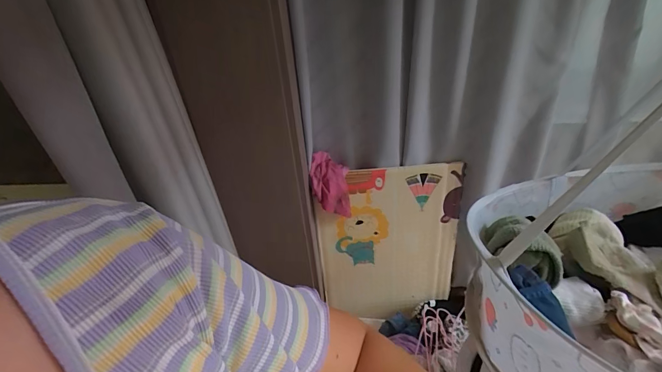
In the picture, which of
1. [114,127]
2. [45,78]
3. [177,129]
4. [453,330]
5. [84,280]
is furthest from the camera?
[453,330]

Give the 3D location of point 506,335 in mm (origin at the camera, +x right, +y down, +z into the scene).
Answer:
(172, 146, 339)

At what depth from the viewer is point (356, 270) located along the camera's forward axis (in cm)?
109.0

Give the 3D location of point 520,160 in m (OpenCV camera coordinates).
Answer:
(0.497, -0.067, 0.910)

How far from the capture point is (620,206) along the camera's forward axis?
1.816 feet

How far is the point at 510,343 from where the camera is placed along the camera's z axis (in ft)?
1.10

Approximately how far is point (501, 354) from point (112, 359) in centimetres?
34.9

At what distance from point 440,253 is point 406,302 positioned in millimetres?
211

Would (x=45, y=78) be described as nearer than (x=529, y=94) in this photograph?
Yes

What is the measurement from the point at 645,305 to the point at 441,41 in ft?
1.91

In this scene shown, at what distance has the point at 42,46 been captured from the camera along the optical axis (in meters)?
0.53

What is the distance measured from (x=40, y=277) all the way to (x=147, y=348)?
0.06 m

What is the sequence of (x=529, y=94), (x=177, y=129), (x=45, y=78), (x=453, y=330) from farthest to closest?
(x=453, y=330) > (x=529, y=94) > (x=177, y=129) > (x=45, y=78)

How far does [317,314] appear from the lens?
0.28 meters

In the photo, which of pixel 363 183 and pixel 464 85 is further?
pixel 363 183

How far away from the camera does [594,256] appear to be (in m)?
0.40

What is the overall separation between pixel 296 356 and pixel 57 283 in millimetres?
156

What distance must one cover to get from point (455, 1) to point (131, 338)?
763 millimetres

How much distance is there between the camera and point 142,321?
0.533 ft

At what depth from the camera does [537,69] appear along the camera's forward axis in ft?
2.60

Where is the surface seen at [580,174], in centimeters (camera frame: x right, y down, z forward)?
(41.2, -1.8, 57.2)

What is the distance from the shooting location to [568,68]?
31.30 inches

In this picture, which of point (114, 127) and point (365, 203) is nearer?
point (114, 127)
